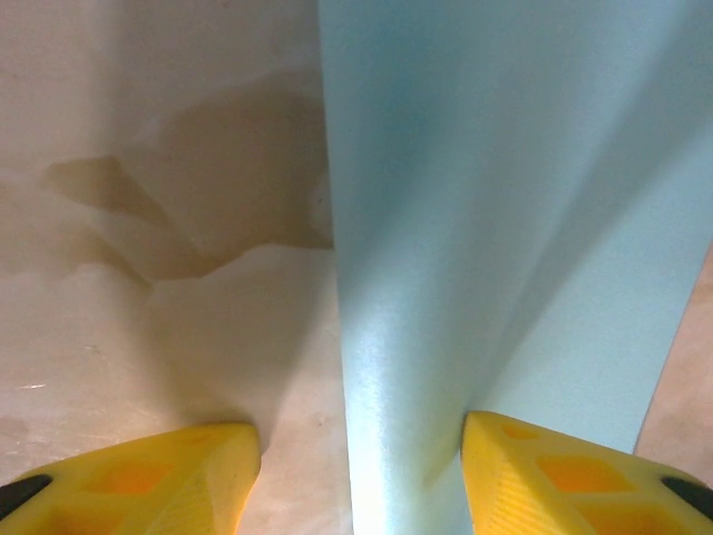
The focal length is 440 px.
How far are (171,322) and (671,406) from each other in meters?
0.141

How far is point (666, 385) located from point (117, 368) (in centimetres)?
13.8

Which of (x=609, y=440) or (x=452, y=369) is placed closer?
(x=452, y=369)

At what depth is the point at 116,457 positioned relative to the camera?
0.234 ft

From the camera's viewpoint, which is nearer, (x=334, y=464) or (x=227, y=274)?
(x=227, y=274)

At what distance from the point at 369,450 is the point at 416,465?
16 mm

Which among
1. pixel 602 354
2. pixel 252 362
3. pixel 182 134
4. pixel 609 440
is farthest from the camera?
pixel 609 440

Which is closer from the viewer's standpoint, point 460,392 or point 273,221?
point 273,221

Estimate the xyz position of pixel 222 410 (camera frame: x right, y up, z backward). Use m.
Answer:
(-0.024, -0.026, -0.083)

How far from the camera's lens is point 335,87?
60 millimetres

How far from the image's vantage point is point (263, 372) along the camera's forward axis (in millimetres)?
81

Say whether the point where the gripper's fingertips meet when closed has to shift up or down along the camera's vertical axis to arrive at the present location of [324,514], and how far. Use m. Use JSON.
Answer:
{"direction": "down", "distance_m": 0.026}

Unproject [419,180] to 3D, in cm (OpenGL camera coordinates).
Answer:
(1.1, 1.5, -7.1)

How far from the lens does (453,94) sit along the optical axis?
6.5 centimetres

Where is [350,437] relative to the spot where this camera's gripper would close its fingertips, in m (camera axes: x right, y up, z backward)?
(-0.001, -0.002, -0.002)

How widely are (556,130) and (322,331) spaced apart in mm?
53

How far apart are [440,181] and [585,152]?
2.8 centimetres

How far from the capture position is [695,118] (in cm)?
8.0

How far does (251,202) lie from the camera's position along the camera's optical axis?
0.213 ft

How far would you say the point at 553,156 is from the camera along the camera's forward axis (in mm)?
76

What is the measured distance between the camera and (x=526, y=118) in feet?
0.232

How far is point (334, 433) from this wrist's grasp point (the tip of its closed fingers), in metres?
0.004

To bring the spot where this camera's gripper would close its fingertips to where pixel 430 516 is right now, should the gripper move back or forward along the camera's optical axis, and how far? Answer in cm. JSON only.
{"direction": "forward", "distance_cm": 2.7}

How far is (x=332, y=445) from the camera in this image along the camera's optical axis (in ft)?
0.315

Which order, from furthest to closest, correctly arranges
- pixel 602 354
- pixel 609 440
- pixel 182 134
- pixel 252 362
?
1. pixel 609 440
2. pixel 602 354
3. pixel 252 362
4. pixel 182 134

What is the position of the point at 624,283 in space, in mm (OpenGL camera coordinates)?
(61, -3, -96)

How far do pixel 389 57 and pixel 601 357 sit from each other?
8.9 centimetres
